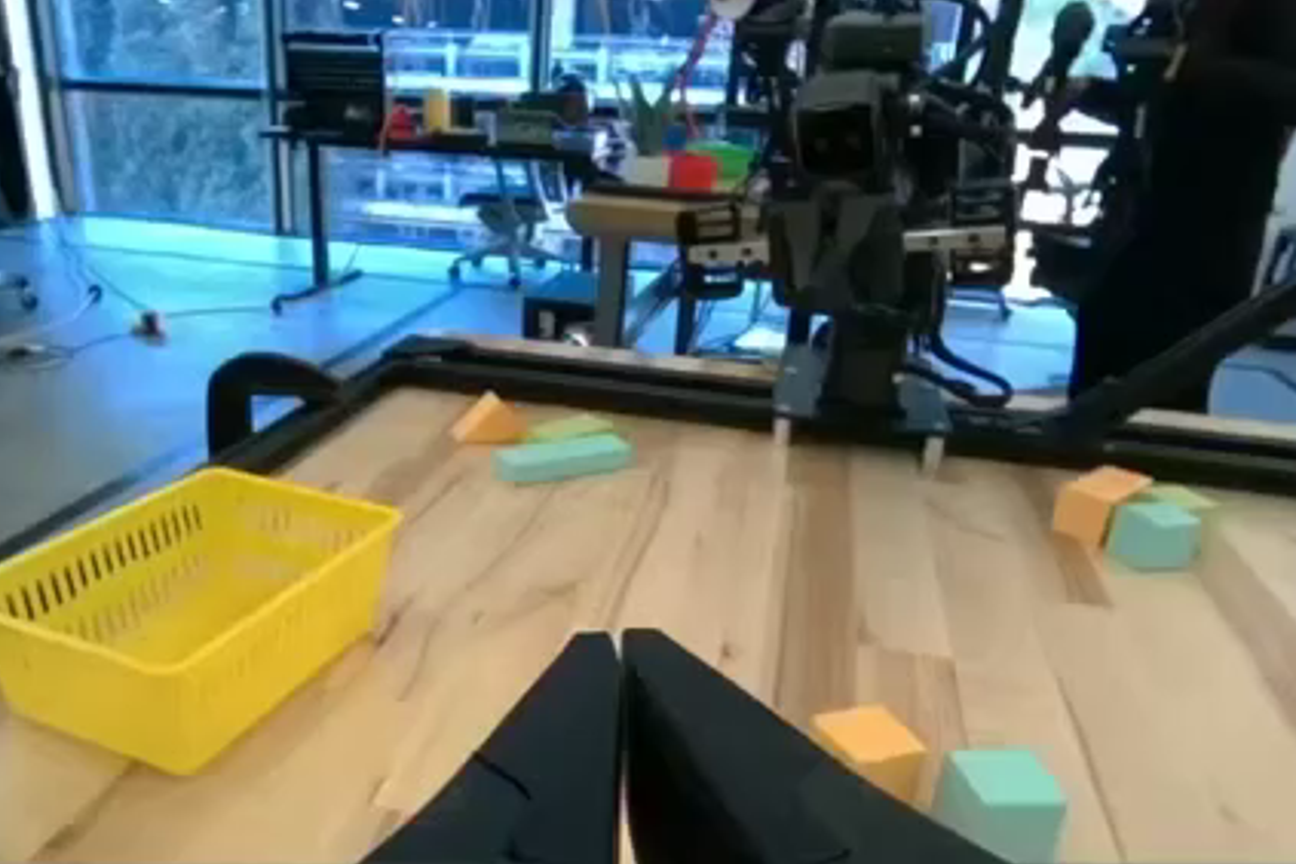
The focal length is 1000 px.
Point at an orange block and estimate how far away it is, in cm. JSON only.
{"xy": [865, 736], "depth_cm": 35.5}
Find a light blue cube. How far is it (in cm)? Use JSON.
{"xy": [1000, 801], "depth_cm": 32.4}
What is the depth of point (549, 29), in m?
4.317
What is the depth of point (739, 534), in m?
0.580
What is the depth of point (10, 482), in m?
2.806
